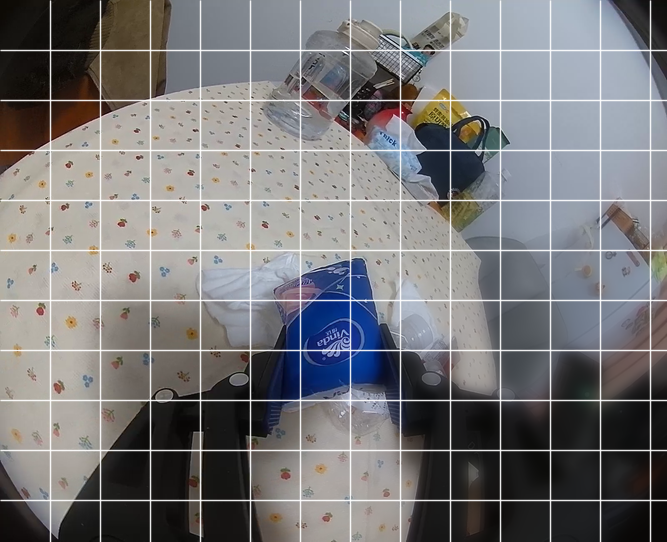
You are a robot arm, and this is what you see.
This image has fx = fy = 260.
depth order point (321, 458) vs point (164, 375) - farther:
point (321, 458)
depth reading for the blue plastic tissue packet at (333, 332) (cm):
10
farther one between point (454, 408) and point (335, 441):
point (335, 441)
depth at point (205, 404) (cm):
7
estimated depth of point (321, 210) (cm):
29
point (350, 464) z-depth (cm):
14
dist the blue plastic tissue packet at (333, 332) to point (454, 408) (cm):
5
